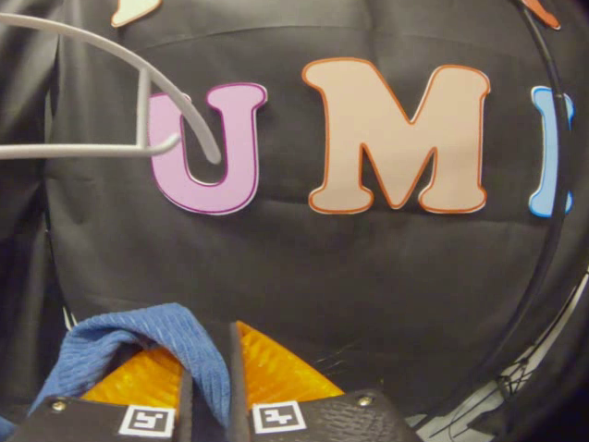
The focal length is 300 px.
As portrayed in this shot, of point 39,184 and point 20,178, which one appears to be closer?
point 20,178

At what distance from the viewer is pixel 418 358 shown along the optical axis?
0.57 meters

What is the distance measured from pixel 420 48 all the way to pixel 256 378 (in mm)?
583

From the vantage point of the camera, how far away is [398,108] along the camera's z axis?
0.45 m

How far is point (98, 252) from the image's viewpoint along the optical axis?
61.2 cm

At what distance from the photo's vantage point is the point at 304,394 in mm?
79

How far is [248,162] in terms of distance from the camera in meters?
0.51

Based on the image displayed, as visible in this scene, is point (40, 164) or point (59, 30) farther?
point (40, 164)

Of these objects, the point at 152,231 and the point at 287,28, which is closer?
the point at 287,28

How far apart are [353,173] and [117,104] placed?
53.2 cm

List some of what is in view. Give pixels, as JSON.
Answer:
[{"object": "garment", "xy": [184, 336]}]

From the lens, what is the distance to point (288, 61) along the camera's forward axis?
0.46 m

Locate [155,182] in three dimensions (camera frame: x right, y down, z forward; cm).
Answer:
(-28.4, -9.0, 55.8)

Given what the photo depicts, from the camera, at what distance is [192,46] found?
0.47m

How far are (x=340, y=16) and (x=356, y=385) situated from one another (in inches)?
34.95

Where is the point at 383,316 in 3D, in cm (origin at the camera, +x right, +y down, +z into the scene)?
(19.1, 21.5, 55.6)

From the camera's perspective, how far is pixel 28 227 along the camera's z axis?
52.2 cm

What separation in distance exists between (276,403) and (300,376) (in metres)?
0.02
